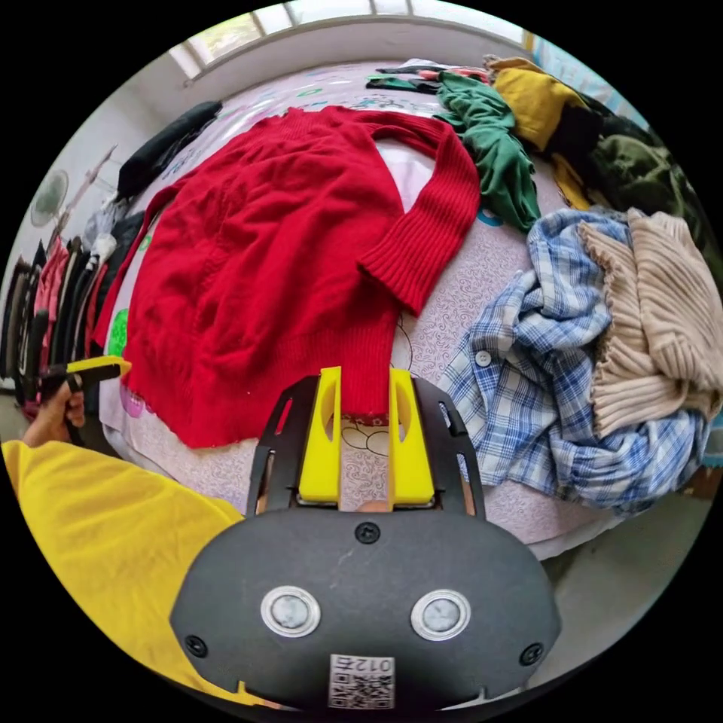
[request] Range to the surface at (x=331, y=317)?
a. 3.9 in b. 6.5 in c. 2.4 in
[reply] b. 6.5 in
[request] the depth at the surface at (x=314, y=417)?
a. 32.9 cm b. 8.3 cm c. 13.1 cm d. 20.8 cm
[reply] b. 8.3 cm
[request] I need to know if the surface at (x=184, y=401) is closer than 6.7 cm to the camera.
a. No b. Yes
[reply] a. No
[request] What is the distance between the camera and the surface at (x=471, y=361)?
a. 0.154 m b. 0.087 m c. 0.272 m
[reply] a. 0.154 m
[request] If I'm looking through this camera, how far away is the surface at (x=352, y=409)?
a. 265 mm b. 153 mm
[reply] b. 153 mm
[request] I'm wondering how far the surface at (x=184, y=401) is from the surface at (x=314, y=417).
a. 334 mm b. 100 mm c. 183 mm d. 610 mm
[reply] c. 183 mm
